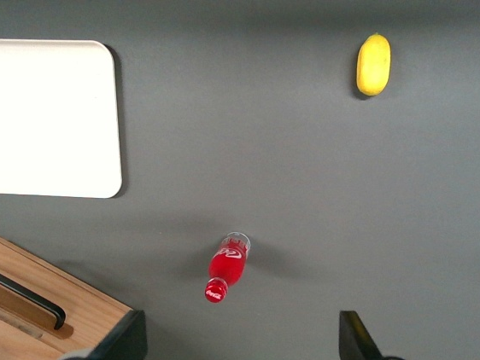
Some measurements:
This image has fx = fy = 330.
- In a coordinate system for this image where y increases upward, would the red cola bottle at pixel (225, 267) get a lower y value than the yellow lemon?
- Yes.
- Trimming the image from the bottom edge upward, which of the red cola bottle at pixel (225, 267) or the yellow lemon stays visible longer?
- The yellow lemon.
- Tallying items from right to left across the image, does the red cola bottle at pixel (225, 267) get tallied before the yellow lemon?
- No.
